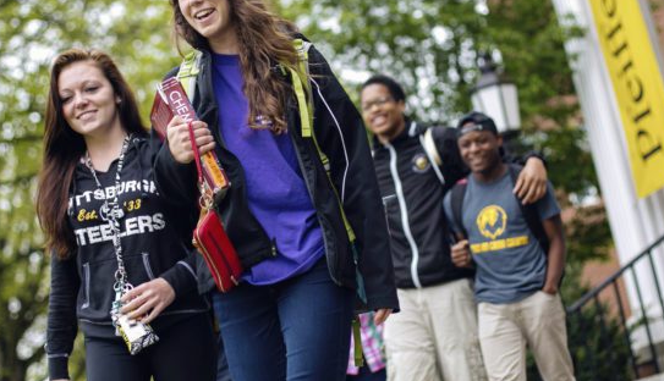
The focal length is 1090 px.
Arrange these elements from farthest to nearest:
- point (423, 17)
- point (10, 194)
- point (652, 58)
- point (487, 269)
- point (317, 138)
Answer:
point (10, 194) > point (423, 17) > point (652, 58) > point (487, 269) > point (317, 138)

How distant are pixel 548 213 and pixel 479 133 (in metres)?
0.59

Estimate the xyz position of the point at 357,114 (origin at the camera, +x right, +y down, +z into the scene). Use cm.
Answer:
(8, -25, 358)

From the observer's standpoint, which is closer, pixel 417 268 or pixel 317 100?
pixel 317 100

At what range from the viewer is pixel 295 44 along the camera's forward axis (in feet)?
11.9

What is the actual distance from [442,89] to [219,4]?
12098 mm

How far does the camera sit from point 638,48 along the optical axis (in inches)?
397

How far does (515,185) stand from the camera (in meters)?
6.20

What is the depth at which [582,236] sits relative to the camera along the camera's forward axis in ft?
52.3

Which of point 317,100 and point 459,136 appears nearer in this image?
point 317,100

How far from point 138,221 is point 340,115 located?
3.18 ft

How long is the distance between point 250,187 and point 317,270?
0.35 meters

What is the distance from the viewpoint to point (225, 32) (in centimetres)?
366

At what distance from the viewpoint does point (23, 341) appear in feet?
66.0

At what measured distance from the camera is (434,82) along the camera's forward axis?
15767 mm

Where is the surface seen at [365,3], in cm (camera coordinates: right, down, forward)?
(46, -264, 1534)

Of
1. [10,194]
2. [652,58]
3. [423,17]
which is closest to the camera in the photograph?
[652,58]

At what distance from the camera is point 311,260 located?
130 inches

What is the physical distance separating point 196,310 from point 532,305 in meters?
2.61

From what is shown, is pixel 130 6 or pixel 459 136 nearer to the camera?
pixel 459 136

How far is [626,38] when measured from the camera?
34.0 ft

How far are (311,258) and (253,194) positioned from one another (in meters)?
0.28

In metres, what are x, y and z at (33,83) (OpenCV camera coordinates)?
(-4.09, -1.47, 15.12)
